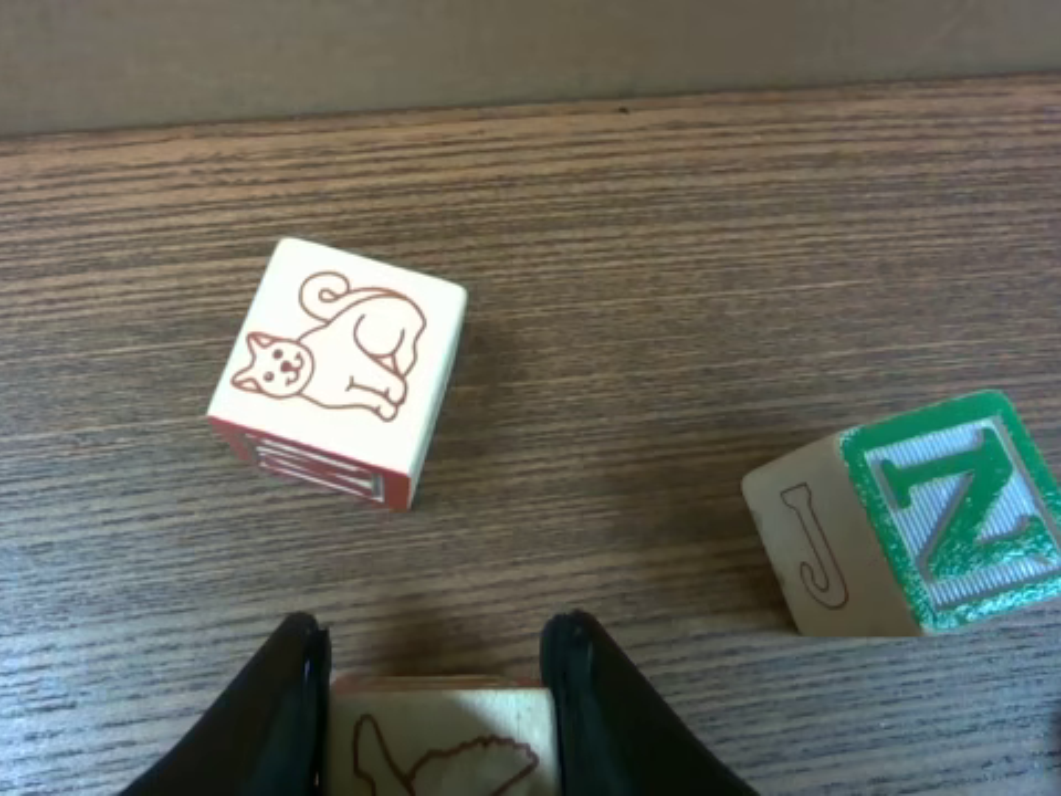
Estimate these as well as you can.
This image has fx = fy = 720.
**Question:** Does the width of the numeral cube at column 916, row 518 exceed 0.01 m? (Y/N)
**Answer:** Y

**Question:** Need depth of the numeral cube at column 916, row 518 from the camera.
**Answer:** Approximately 9.8 cm

